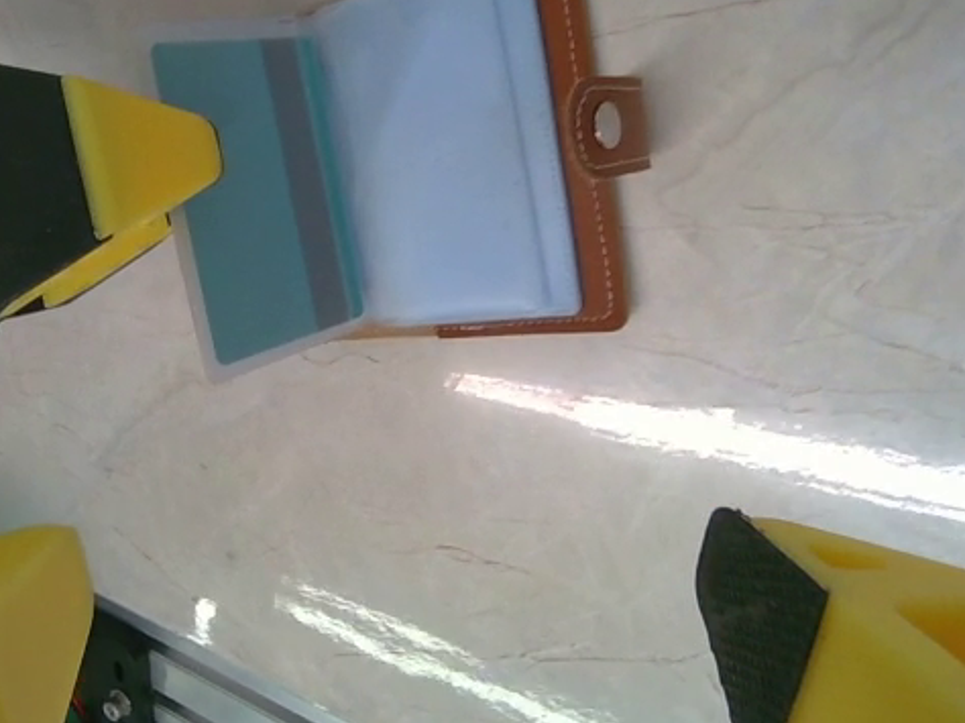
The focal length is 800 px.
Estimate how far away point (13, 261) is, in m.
0.164
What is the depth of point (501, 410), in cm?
24.3
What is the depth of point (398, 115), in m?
0.227
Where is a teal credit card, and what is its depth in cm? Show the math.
Pixel: (275, 257)
Endpoints: (234, 41), (287, 348)
Size in pixels = √((287 - 234)² + (348 - 41)²) = 312 px
Real size ≈ 8.8 cm
Distance = focal length × real size / size in pixels = 800 × 8.8 / 312 = 22.6 cm
